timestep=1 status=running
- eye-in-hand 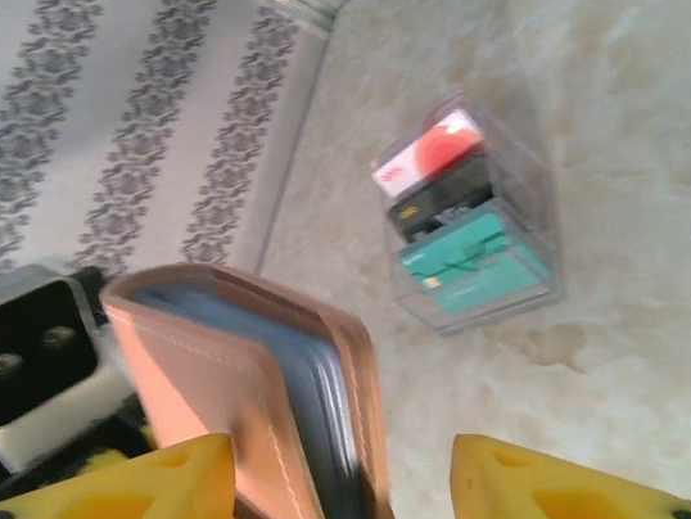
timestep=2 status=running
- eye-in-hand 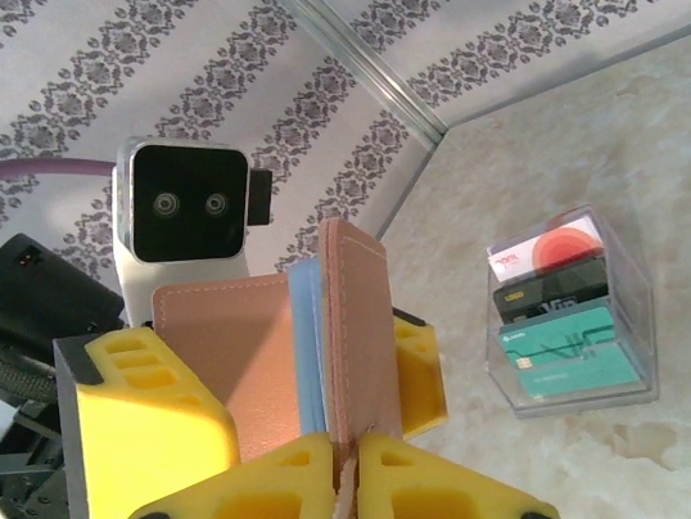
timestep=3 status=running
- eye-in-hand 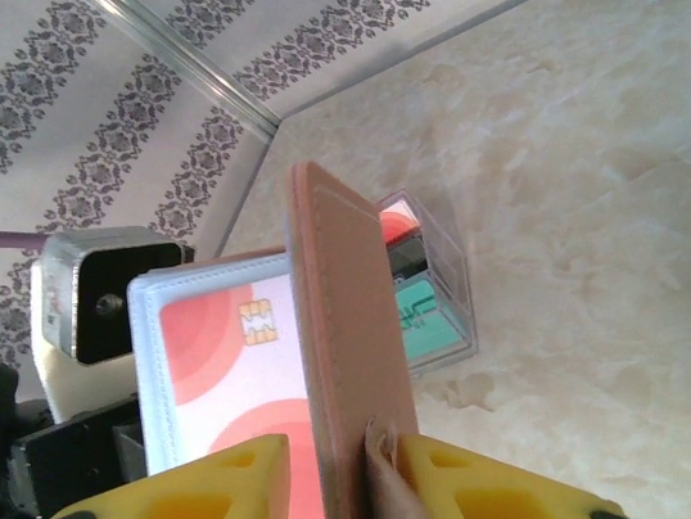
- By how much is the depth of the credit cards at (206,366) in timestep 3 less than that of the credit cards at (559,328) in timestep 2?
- 0.216 metres
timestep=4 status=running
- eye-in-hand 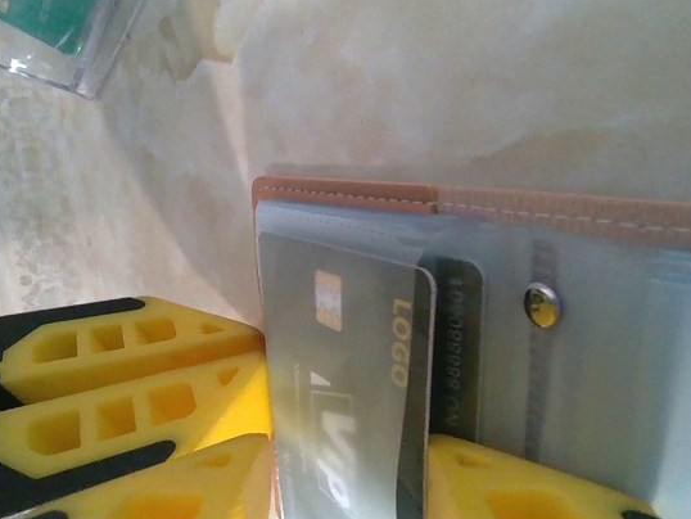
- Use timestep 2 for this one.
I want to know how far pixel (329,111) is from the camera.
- ~0.857 metres
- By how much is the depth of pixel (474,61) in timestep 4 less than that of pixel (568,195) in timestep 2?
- 0.432 metres
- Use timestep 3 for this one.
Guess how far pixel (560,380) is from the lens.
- ~0.315 metres
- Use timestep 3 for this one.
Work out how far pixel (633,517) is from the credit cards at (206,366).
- ~0.242 metres
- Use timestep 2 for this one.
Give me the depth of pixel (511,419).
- ~0.398 metres
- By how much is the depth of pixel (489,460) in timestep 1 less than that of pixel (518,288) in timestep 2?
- 0.314 metres
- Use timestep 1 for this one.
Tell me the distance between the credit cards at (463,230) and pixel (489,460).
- ~0.241 metres
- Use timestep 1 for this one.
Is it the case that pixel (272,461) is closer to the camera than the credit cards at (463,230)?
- yes
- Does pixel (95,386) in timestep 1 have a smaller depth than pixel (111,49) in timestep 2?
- yes
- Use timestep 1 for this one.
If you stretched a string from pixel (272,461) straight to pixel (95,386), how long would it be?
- ~0.121 metres
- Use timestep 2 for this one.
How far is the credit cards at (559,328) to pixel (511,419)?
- ~0.093 metres
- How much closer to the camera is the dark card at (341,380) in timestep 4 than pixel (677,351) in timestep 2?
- 0.227 metres
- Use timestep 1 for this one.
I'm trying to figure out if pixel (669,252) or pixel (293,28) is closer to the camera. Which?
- pixel (669,252)
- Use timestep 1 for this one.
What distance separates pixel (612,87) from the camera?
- ~0.311 metres
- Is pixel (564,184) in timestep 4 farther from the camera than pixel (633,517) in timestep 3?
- no
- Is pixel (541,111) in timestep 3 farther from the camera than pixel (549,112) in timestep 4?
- yes
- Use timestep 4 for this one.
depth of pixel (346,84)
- ~0.106 metres
